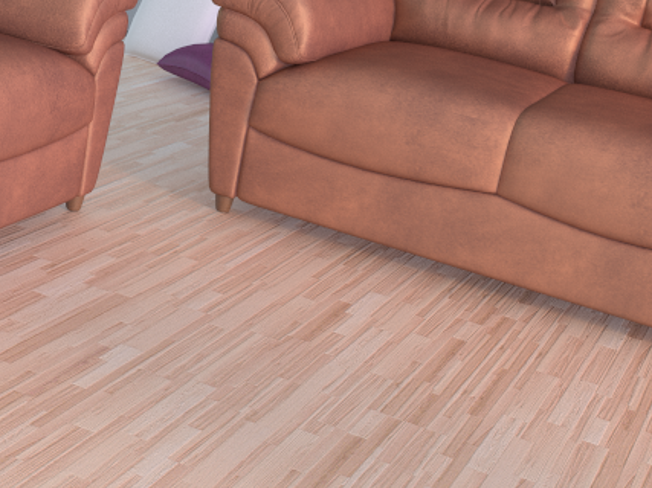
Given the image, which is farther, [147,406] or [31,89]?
[31,89]

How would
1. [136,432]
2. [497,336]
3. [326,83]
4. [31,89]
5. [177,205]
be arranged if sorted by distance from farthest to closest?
[177,205] > [326,83] > [497,336] > [31,89] > [136,432]

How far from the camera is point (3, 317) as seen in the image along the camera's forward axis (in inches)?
101

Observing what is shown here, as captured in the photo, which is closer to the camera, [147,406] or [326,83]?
[147,406]

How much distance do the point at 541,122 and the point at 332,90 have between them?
497 millimetres

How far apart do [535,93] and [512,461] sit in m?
1.21

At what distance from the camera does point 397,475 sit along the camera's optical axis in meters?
2.28

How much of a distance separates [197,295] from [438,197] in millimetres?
668

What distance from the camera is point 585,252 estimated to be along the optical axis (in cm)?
311

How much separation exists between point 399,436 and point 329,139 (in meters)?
1.03

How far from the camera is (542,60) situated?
11.9ft

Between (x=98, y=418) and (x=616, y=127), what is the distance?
1.45 meters

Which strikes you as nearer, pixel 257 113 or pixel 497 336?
pixel 497 336

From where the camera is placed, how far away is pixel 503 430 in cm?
254

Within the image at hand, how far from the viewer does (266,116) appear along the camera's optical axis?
3.30 meters

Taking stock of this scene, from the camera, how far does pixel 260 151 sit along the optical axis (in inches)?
132

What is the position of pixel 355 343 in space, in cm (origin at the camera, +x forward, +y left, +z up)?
(280, -6, -21)

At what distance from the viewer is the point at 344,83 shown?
127 inches

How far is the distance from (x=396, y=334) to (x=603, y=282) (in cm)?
54

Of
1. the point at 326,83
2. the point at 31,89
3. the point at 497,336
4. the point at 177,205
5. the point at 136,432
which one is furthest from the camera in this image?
the point at 177,205

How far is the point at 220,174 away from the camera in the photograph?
3.40 m

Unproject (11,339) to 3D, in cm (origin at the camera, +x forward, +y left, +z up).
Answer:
(249, 58, -18)

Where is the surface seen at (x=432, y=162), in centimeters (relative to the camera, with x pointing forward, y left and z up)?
(317, -25, 19)
